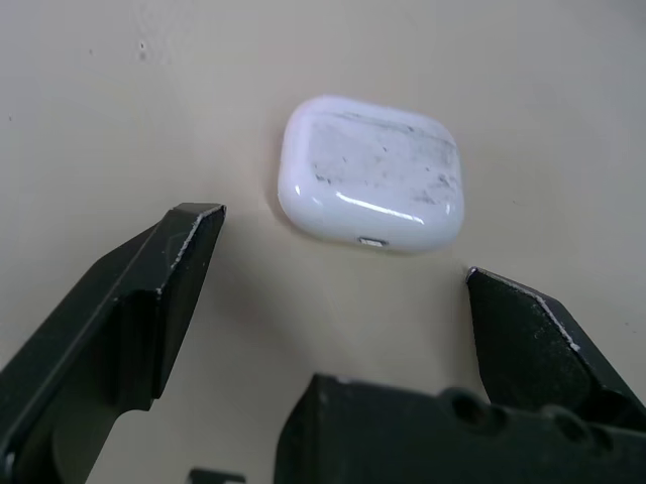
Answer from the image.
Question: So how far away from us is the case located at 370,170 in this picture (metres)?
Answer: approximately 0.093 metres

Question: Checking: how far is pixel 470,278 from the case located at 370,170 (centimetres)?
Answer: approximately 3.9 centimetres

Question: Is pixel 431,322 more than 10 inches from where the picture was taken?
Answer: no

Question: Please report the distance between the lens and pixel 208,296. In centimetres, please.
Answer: approximately 9.0 centimetres

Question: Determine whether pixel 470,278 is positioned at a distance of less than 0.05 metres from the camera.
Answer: no

